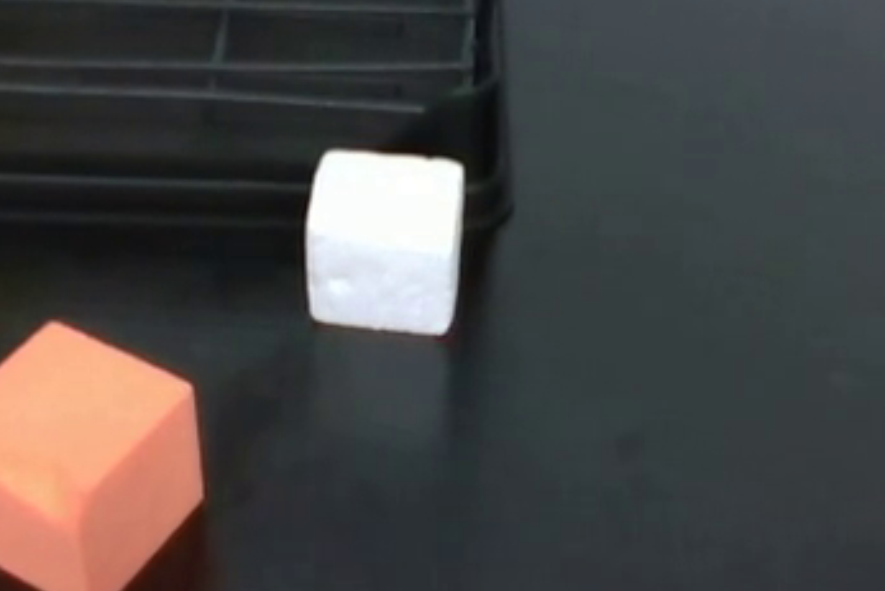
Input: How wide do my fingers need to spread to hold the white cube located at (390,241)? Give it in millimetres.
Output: 32
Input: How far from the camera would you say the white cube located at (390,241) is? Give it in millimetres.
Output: 317
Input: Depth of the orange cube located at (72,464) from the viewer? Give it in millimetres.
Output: 258
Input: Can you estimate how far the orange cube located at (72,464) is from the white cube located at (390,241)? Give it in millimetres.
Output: 85
